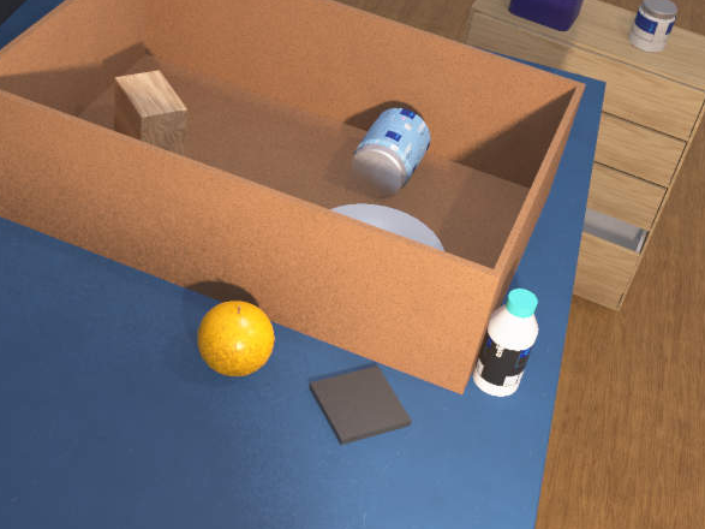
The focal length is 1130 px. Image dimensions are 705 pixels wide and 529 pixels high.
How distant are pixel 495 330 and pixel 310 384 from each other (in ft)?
0.651

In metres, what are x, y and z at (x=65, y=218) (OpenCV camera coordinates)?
(-0.319, -0.051, 1.264)

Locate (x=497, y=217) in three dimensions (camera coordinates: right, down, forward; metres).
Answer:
(0.184, -0.060, 1.436)

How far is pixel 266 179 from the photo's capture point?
142.1cm

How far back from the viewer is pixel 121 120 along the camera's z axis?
1.412 m

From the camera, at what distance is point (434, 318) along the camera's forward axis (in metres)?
1.152

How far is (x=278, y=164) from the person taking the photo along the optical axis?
4.754 feet

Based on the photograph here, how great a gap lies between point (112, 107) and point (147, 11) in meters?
0.156

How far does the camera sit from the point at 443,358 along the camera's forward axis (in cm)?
118.1

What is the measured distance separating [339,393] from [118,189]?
0.319 m

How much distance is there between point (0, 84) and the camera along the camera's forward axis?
1259 millimetres

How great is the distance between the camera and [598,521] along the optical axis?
2.265m

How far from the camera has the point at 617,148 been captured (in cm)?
248.1

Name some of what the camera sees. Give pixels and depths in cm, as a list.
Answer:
- jar [389,153]: 137.9 cm
- tile [359,405]: 115.8 cm
- block [150,111]: 135.3 cm
- bottle [507,344]: 115.8 cm

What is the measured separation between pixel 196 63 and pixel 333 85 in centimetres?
20.3
